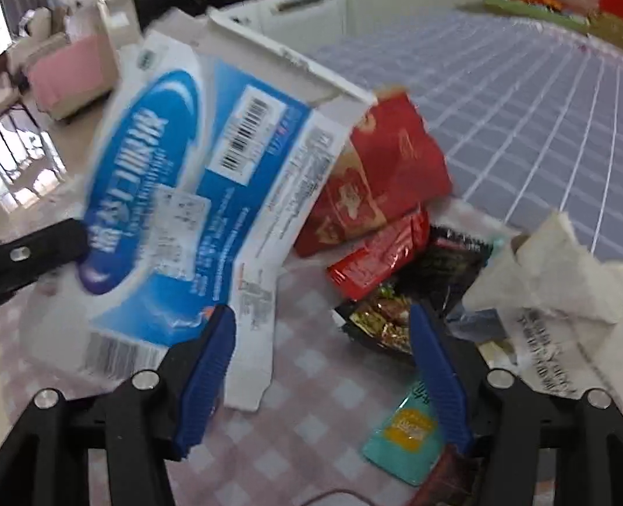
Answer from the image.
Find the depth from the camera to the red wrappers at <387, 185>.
About 0.217 metres from the camera.

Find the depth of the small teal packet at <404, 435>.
About 0.141 metres from the camera.

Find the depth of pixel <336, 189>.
About 0.204 metres from the camera.

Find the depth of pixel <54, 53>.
About 1.714 metres from the camera.

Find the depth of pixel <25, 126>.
About 2.323 metres from the camera.

